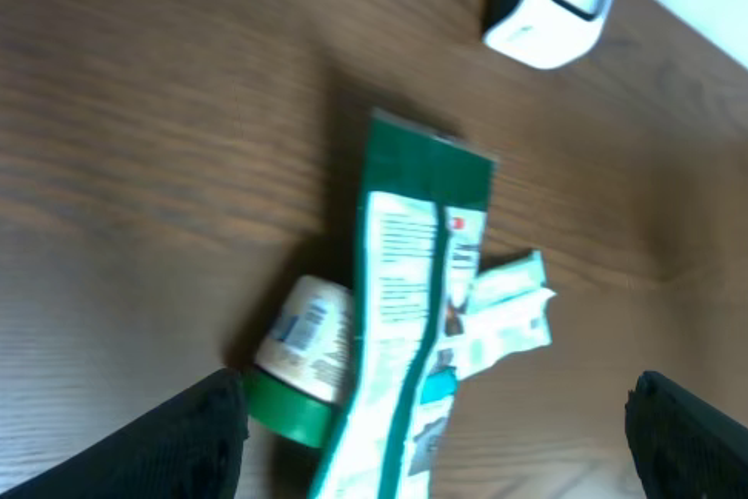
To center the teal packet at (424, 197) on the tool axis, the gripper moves 0.5 cm left and 4.7 cm down.
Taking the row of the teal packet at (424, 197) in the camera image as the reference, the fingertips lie below it.
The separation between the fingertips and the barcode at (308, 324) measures 19.6 cm.
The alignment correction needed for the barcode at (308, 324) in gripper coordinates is 6.9 cm left and 10.1 cm down.
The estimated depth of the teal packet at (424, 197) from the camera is 30.0 cm.
